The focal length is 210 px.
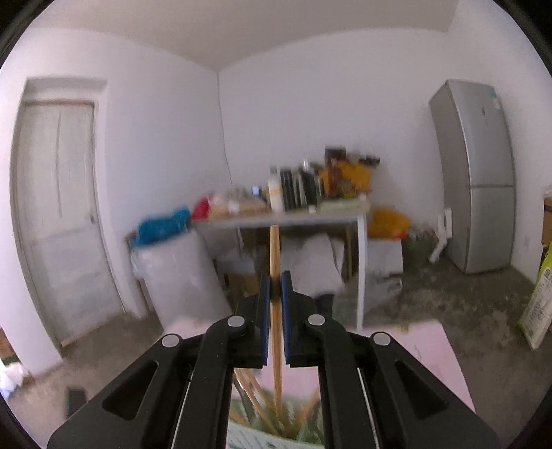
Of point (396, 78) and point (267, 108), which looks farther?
point (267, 108)

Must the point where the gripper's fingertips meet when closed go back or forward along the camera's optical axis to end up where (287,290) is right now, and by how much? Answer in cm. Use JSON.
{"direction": "back", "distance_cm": 2.6}

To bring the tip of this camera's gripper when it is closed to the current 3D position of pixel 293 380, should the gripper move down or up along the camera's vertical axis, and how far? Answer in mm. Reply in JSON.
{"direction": "down", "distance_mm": 264}

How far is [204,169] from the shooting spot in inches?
88.24

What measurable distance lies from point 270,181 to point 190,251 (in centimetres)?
59.6

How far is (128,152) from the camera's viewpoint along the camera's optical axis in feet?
4.63

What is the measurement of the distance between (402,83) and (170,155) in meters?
2.50

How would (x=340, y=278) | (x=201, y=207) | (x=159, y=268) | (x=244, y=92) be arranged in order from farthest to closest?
(x=244, y=92) → (x=340, y=278) → (x=201, y=207) → (x=159, y=268)

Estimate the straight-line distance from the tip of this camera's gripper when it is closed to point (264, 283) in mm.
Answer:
19

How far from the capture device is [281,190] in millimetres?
1142

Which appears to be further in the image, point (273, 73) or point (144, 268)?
point (273, 73)

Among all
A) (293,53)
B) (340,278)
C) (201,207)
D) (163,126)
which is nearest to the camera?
(201,207)

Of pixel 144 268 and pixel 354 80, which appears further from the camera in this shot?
pixel 354 80

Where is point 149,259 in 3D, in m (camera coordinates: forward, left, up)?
(1.012, 0.673, -0.167)

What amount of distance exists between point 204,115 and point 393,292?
8.589 feet

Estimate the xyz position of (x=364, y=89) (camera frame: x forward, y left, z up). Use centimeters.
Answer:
(171.9, -95.5, 145.1)

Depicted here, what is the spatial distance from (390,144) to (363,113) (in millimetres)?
425

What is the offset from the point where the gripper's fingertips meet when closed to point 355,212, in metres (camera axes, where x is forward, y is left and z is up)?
(0.771, -0.364, 0.106)

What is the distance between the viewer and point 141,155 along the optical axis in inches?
60.17

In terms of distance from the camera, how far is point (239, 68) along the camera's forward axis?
226.2 cm

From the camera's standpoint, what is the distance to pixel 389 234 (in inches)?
66.64

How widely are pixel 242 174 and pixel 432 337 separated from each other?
98.64 inches

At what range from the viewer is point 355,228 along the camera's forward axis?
1.73 m

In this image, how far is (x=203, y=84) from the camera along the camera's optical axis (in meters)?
2.19

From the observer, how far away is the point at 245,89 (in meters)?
2.30

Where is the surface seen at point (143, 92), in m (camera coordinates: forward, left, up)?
(1.457, 1.266, 1.316)

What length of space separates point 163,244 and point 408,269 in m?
1.92
